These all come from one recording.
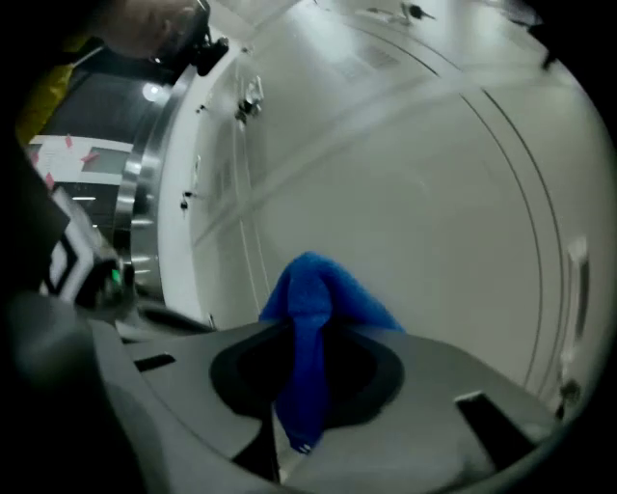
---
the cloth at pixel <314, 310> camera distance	8.1 centimeters.
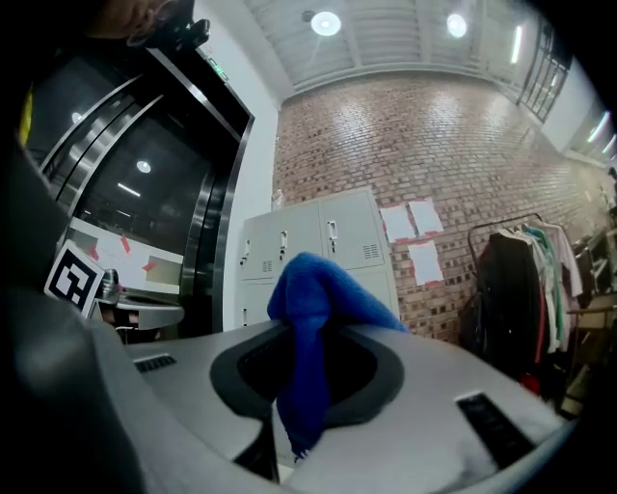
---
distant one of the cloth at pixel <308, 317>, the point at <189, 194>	The point at <189, 194>.
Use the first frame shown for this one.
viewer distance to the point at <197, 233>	33.1 centimeters.
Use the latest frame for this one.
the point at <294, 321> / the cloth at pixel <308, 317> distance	1.0 centimeters.
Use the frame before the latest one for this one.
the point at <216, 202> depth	25.8 centimeters.
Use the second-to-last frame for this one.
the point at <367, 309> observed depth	8.3 centimeters.
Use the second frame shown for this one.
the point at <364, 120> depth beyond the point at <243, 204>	28.1 centimeters.
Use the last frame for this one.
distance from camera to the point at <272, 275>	81.2 centimeters.
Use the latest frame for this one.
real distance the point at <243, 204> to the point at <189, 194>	42.7 centimeters.
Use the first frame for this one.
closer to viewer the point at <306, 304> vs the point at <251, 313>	The point at <306, 304>.
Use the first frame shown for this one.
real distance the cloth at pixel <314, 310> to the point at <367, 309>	3.3 centimeters.
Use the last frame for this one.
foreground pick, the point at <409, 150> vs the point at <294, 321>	The point at <294, 321>.
